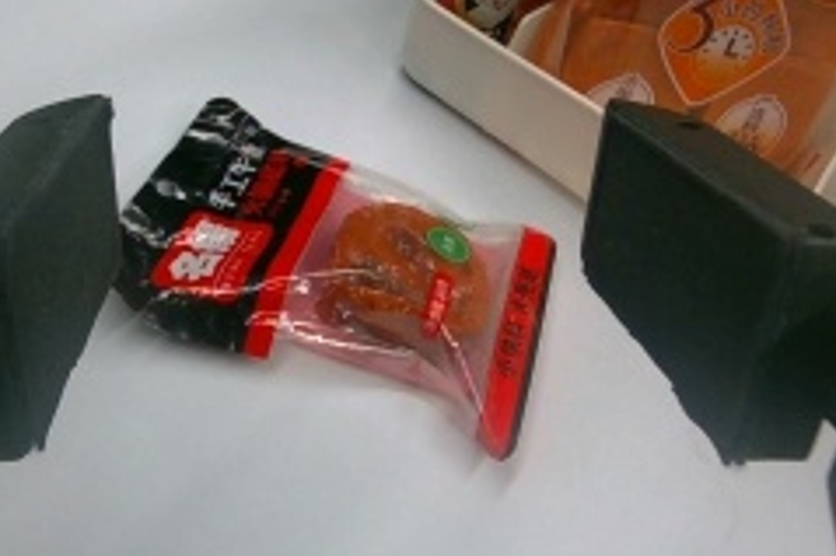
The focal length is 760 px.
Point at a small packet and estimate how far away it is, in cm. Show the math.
Pixel: (285, 246)
Edge pixels: (137, 194), (536, 343)
Apparent size = √((536 − 137)² + (343 − 194)²) = 426 px
Actual size ≈ 15.3 cm
Distance from the camera = focal length × actual size ÷ apparent size = 760 × 15.3 ÷ 426 = 27.3 cm
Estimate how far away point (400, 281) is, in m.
0.26
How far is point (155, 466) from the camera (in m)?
0.22
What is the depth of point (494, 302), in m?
0.27
